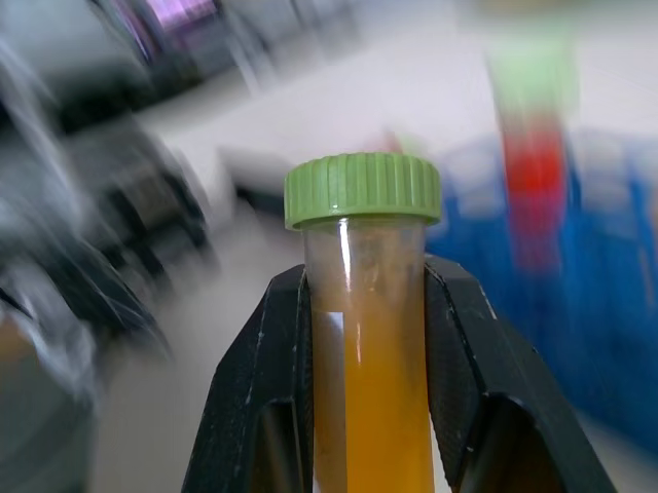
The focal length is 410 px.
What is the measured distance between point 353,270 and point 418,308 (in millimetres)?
16

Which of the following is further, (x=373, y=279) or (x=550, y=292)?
(x=550, y=292)

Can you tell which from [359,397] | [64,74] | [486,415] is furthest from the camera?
[64,74]

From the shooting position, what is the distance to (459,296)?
0.244 feet

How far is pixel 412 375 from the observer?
0.080 meters

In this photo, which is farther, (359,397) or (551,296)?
(551,296)

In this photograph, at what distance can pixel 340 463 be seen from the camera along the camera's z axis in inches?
3.12

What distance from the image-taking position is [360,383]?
7.8 centimetres

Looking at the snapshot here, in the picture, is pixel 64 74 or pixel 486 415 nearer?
pixel 486 415

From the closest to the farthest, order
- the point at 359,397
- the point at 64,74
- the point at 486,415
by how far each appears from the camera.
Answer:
1. the point at 486,415
2. the point at 359,397
3. the point at 64,74

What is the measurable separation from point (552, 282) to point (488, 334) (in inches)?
5.39

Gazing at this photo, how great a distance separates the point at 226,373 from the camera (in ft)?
0.210

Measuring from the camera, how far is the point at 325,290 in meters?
0.082

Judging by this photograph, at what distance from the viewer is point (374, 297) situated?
3.09 inches

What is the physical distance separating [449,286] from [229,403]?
44 mm

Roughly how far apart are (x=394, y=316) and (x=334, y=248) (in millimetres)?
18

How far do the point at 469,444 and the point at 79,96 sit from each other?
0.578 ft

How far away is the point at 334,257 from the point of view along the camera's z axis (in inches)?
3.17

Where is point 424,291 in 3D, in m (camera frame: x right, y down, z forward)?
(0.021, 0.010, 0.085)

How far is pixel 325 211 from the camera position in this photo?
0.078 meters

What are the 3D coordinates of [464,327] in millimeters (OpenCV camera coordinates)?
(23, 13, 67)

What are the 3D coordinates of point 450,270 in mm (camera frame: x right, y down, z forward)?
(26, 5, 84)
